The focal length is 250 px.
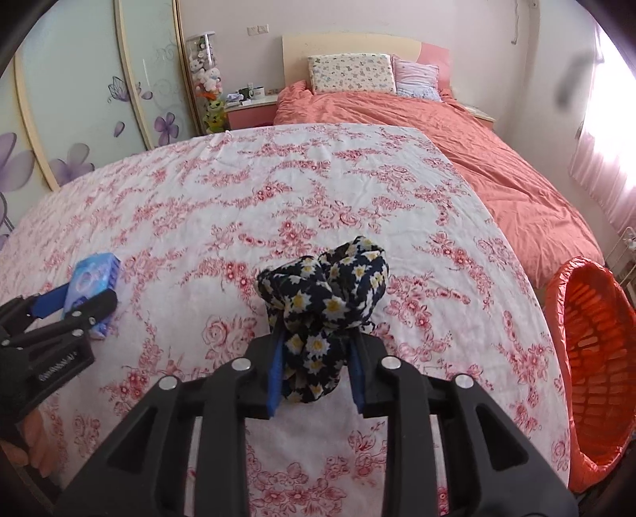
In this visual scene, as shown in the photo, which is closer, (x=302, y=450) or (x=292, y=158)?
(x=302, y=450)

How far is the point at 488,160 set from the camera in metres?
0.88

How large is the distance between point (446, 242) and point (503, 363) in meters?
0.10

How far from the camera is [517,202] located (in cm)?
64.1

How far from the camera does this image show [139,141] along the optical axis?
1.15 metres

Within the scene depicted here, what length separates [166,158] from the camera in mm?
320

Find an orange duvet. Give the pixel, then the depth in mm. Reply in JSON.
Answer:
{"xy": [477, 158], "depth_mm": 877}

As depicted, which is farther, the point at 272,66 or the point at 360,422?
the point at 272,66

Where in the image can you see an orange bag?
[588, 358]

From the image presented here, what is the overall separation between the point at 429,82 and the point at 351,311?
232.7cm

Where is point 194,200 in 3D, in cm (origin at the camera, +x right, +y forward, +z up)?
(-12.6, 22.6, 6.1)

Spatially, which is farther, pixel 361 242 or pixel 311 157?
pixel 311 157

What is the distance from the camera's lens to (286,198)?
0.717 ft

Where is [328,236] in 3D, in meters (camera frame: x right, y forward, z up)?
(0.009, 0.184, 0.018)

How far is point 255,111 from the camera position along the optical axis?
1.59 m

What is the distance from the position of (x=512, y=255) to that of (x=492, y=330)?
0.09 metres

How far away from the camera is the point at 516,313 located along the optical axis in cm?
13.1

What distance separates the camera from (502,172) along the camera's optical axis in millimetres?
803

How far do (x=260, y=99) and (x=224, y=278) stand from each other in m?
2.02
